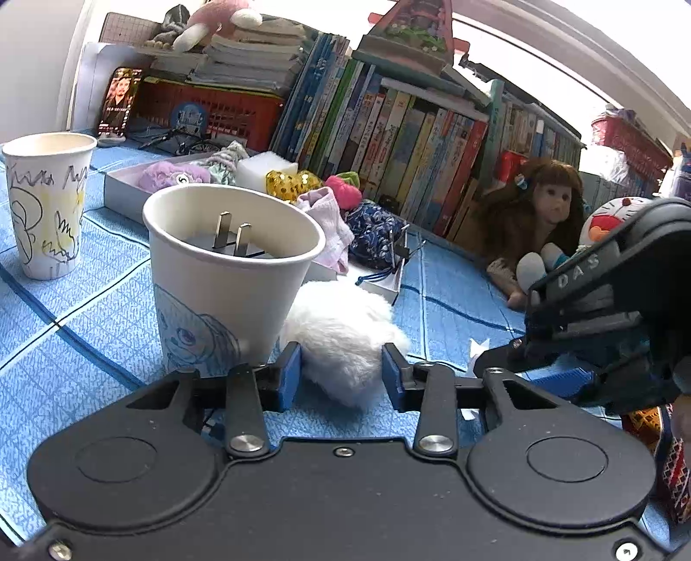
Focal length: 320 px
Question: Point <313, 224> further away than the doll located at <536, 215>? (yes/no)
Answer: No

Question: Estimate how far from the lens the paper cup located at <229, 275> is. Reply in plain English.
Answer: 100 millimetres, roughly.

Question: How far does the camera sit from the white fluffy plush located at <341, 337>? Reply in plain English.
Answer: That's 145 millimetres.

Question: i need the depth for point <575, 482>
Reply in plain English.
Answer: 39 millimetres, roughly.

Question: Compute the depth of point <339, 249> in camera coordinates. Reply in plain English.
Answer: I'd estimate 294 millimetres.

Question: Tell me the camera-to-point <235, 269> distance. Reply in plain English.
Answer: I'd estimate 99 millimetres.

